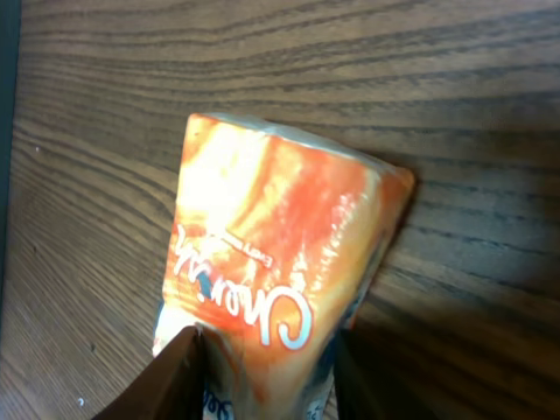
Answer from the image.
(1) Relative to the gripper, how far over to the left or right is the small packet (metres)?
Solution: Right: 0.003 m
(2) Wrist camera view: which way, up or down, to aim the gripper at the small packet?
Options: down | up
Solution: up
